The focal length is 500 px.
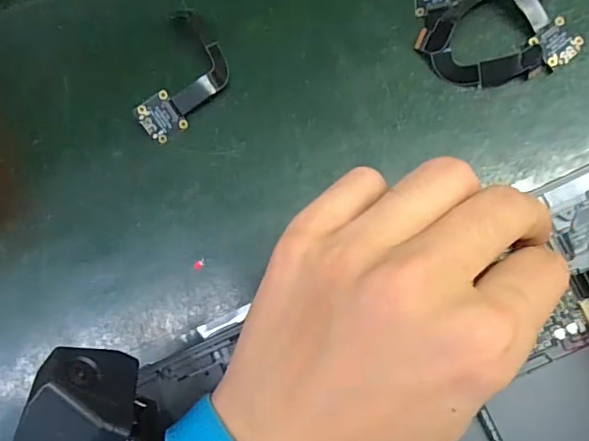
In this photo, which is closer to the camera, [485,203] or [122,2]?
[485,203]

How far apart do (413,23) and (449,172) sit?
11.7cm

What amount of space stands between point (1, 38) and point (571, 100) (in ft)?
0.93

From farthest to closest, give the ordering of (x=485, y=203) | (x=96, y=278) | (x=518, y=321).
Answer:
1. (x=96, y=278)
2. (x=485, y=203)
3. (x=518, y=321)

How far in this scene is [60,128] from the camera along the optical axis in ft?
0.83

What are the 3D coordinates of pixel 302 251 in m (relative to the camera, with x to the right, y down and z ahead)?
(0.002, 0.010, 0.158)

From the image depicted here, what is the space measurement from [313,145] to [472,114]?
0.247ft

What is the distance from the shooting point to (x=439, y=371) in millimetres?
127

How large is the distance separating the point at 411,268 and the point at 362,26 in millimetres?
159

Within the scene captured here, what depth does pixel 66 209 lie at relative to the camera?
246 mm

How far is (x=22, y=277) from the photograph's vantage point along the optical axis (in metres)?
0.24

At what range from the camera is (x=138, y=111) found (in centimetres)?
24.0

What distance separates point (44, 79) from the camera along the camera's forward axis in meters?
0.26

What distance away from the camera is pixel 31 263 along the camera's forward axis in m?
0.24

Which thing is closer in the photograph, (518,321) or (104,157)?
(518,321)

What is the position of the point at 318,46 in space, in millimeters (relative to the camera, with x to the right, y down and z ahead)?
(12, -85, 249)

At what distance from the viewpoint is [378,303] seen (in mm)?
132

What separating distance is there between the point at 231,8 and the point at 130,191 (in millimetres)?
105

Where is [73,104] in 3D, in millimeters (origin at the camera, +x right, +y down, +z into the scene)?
(-113, -60, 254)

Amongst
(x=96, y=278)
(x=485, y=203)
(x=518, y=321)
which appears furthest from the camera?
(x=96, y=278)

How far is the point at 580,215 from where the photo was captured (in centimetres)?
20.6

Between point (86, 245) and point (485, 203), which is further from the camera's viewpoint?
point (86, 245)

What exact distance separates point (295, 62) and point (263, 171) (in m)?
0.06
